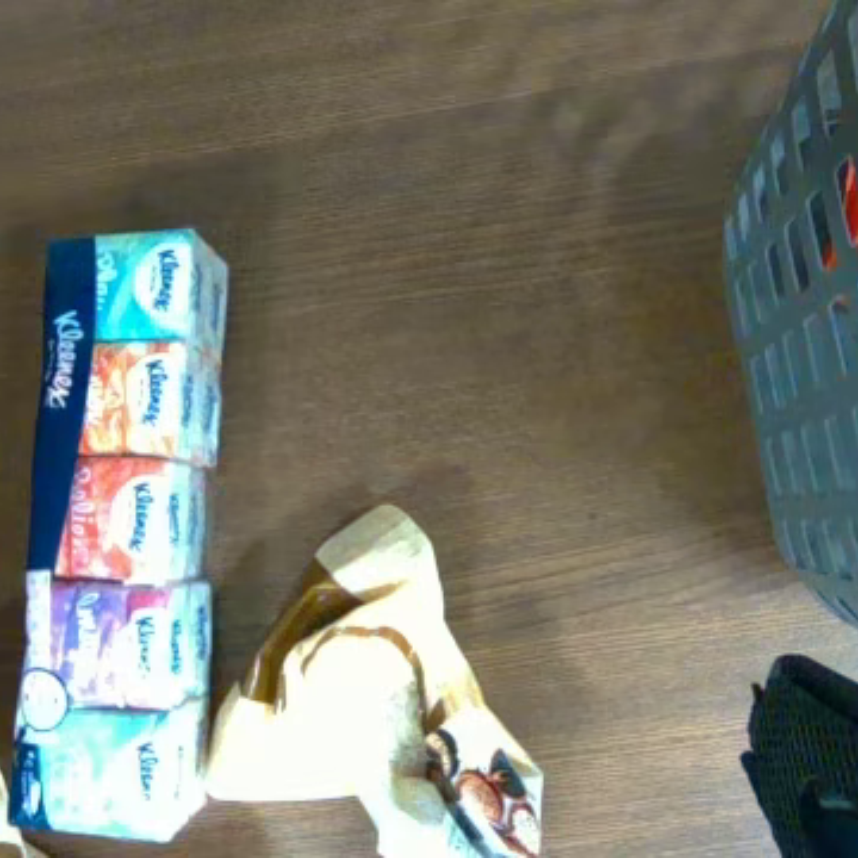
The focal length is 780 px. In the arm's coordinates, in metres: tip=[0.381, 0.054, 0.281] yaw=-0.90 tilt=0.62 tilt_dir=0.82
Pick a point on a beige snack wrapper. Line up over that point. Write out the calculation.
Beige snack wrapper: pixel (356, 716)
Where the gripper would land: (438, 597)
Offset right in the picture ≈ -0.035 m
Offset up in the picture ≈ -0.051 m
Picture right, in the arm's axes = (cos(yaw), sin(yaw)) = (cos(-0.90), sin(-0.90)) = (0.622, -0.783)
Picture up, in the arm's axes = (-sin(yaw), cos(yaw)) = (0.783, 0.622)
Move = offset right · picture right + offset up · picture up = -0.035 · (0.622, -0.783) + (-0.051) · (0.783, 0.622) = (-0.062, -0.004) m
Target = tip + move = (0.381, 0.054) + (-0.062, -0.004) = (0.319, 0.050) m
Distance to move = √((-0.062)² + (-0.004)²) = 0.062 m
Lined up before moving (within 0.02 m)? 0.062 ≥ 0.02, so no
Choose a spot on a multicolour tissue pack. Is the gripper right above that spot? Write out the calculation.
Multicolour tissue pack: pixel (127, 427)
Where the gripper would land: (438, 597)
Offset right in the picture ≈ -0.136 m
Offset up in the picture ≈ 0.072 m
Picture right, in the arm's axes = (cos(yaw), sin(yaw)) = (cos(-0.90), sin(-0.90)) = (0.622, -0.783)
Picture up, in the arm's axes = (-sin(yaw), cos(yaw)) = (0.783, 0.622)
Move = offset right · picture right + offset up · picture up = -0.136 · (0.622, -0.783) + 0.072 · (0.783, 0.622) = (-0.028, 0.151) m
Target = tip + move = (0.381, 0.054) + (-0.028, 0.151) = (0.353, 0.205) m
Distance to move = √((-0.028)² + 0.151²) = 0.154 m
Lined up (within 0.02 m)? 0.154 ≥ 0.02, so no
